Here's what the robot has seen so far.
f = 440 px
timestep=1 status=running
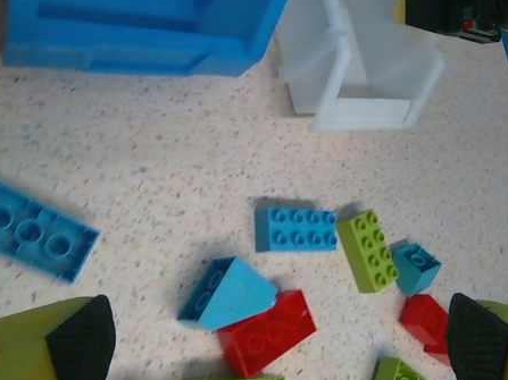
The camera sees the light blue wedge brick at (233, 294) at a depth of 0.279 meters.
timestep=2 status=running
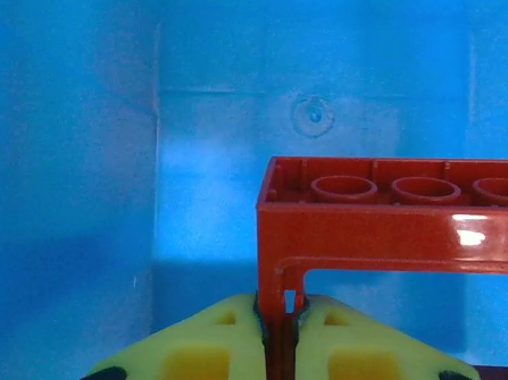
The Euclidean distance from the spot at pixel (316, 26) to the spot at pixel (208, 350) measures 0.140 meters.
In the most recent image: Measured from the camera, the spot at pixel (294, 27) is 0.173 meters away.
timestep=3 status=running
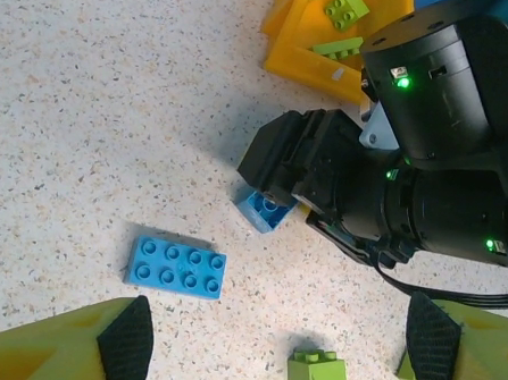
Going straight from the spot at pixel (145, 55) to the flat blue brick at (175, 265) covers 0.169 meters.
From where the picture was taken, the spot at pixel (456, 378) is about 0.071 meters away.
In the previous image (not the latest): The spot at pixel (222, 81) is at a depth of 0.174 meters.
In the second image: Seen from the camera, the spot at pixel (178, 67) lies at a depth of 0.174 meters.
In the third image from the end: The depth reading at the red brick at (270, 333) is 0.301 meters.
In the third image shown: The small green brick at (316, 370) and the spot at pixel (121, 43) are 0.285 meters apart.
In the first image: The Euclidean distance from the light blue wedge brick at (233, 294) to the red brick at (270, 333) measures 0.044 meters.
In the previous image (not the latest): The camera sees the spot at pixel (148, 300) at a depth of 0.173 meters.
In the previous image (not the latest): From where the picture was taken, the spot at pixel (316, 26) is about 0.173 meters away.
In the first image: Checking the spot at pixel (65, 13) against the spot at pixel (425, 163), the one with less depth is the spot at pixel (65, 13).
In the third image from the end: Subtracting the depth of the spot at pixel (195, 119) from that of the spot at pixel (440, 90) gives 0.187 meters.
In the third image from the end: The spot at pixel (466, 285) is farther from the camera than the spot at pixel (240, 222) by 0.132 meters.
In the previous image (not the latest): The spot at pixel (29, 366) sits 0.091 meters from the camera.
